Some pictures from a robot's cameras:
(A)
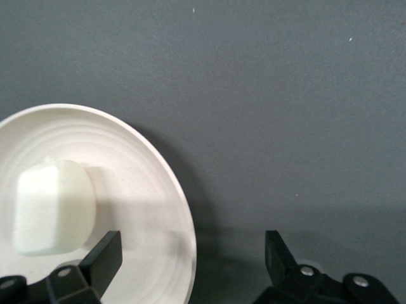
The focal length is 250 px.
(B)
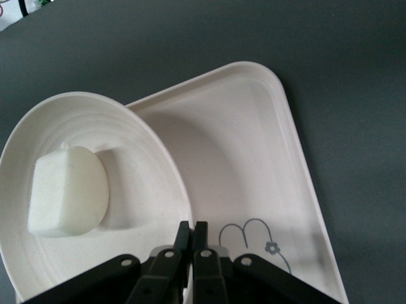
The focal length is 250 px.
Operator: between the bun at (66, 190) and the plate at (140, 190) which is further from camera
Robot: plate
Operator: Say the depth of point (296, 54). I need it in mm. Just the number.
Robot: 192
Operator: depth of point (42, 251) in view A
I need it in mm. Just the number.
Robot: 144
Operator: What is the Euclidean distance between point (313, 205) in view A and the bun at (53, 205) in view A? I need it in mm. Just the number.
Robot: 168
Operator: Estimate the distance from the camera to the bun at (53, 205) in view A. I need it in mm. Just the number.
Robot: 144
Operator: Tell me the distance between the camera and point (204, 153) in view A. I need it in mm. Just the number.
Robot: 181
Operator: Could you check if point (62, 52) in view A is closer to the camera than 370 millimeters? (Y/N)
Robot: Y
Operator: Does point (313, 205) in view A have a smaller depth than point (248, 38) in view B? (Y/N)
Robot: Y
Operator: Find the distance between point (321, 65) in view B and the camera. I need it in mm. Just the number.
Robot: 185
